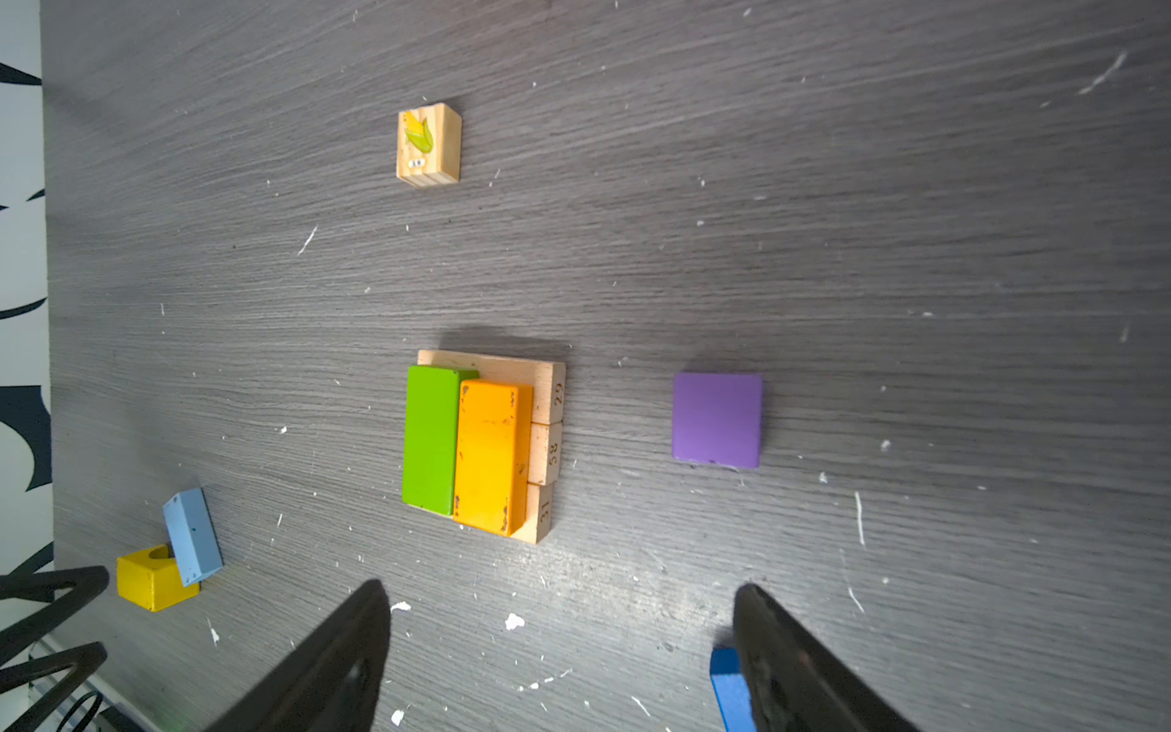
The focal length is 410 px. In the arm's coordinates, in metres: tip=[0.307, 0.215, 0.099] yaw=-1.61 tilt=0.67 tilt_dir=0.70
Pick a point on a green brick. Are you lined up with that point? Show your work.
Green brick: pixel (433, 385)
Going straight down, the gripper lands at: (653, 500)
Gap right in the picture ≈ -0.090 m
Gap up in the picture ≈ 0.045 m
Picture right, in the arm's axes = (cos(yaw), sin(yaw)) = (cos(-1.61), sin(-1.61)) = (-0.039, -0.999)
Picture up, in the arm's axes = (-sin(yaw), cos(yaw)) = (0.999, -0.039)
Move = gap right × picture right + gap up × picture up = -0.090 × (-0.039, -0.999) + 0.045 × (0.999, -0.039) = (0.048, 0.088) m
New position = tip + move = (0.307, 0.215) + (0.048, 0.088) = (0.355, 0.303) m
Distance to move = √(0.048² + 0.088²) = 0.100 m
Lined up (within 0.02 m)? 0.100 ≥ 0.02, so no
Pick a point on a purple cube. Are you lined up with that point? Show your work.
Purple cube: pixel (717, 400)
Going straight down, the gripper lands at: (653, 500)
Gap right in the picture ≈ 0.026 m
Gap up in the picture ≈ 0.040 m
Picture right, in the arm's axes = (cos(yaw), sin(yaw)) = (cos(-1.61), sin(-1.61)) = (-0.039, -0.999)
Picture up, in the arm's axes = (-sin(yaw), cos(yaw)) = (0.999, -0.039)
Move = gap right × picture right + gap up × picture up = 0.026 × (-0.039, -0.999) + 0.040 × (0.999, -0.039) = (0.039, -0.028) m
New position = tip + move = (0.307, 0.215) + (0.039, -0.028) = (0.346, 0.187) m
Distance to move = √(0.039² + (-0.028)²) = 0.048 m
Lined up (within 0.02 m)? 0.048 ≥ 0.02, so no
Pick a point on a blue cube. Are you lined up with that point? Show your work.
Blue cube: pixel (185, 512)
Going straight down, the gripper lands at: (653, 500)
Gap right in the picture ≈ -0.344 m
Gap up in the picture ≈ -0.046 m
Picture right, in the arm's axes = (cos(yaw), sin(yaw)) = (cos(-1.61), sin(-1.61)) = (-0.039, -0.999)
Picture up, in the arm's axes = (-sin(yaw), cos(yaw)) = (0.999, -0.039)
Move = gap right × picture right + gap up × picture up = -0.344 × (-0.039, -0.999) + (-0.046) × (0.999, -0.039) = (-0.033, 0.345) m
New position = tip + move = (0.307, 0.215) + (-0.033, 0.345) = (0.274, 0.560) m
Distance to move = √((-0.033)² + 0.345²) = 0.347 m
Lined up (within 0.02 m)? 0.347 ≥ 0.02, so no
